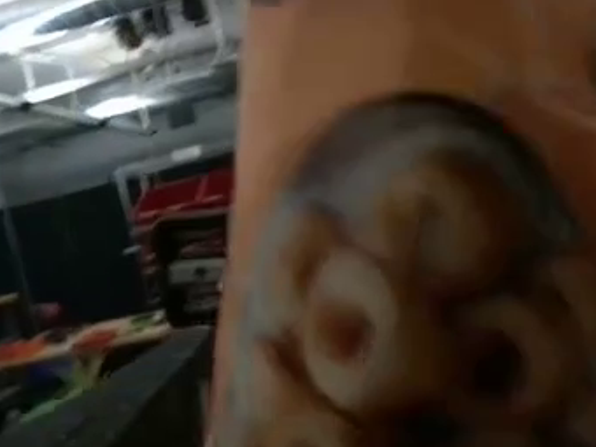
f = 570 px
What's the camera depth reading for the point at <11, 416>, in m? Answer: 2.96 m
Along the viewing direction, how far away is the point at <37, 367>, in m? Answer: 2.87 m
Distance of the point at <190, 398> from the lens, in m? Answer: 0.09 m
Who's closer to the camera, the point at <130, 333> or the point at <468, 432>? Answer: the point at <468, 432>
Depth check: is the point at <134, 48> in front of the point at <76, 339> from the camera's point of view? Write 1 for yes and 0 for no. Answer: 0
